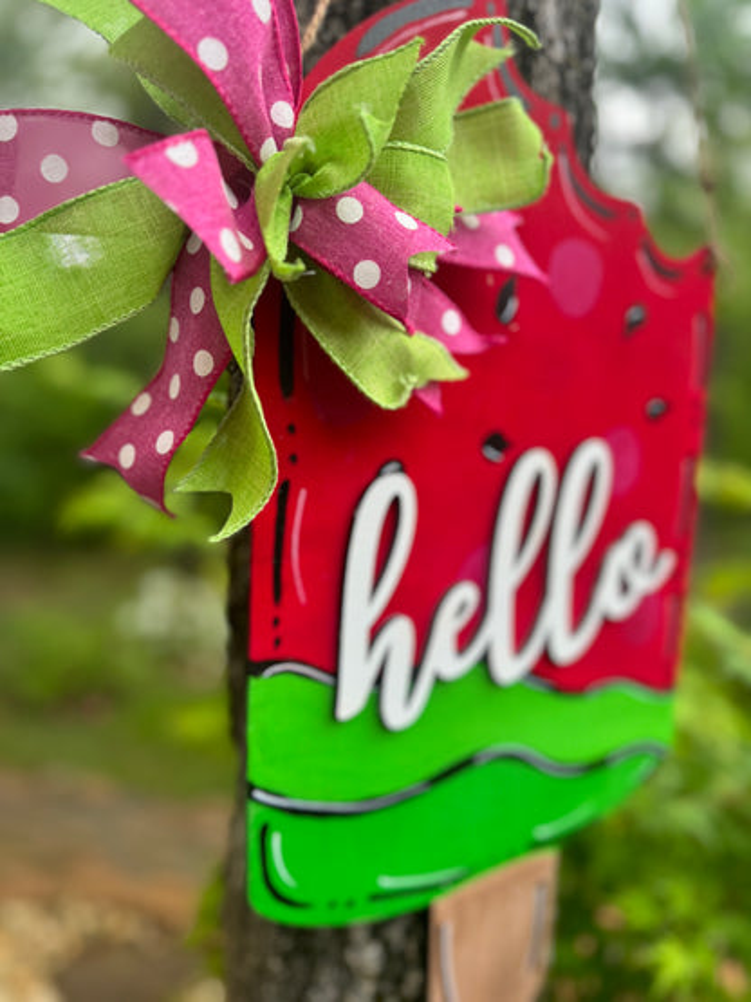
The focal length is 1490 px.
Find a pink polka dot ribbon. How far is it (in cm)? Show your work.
Location: (170, 385)
Edge pixels: (134, 490), (210, 259)
Span in the image = sqrt((210 - 134)**2 + (490 - 259)**2) = 243 px
Physical span ~ 14.0 cm
Distance = focal length * physical span / span in the image = 1490 * 14.0 / 243 = 85.8 cm
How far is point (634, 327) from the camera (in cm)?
111.3
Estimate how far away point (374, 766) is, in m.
1.002
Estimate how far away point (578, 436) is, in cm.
109.0
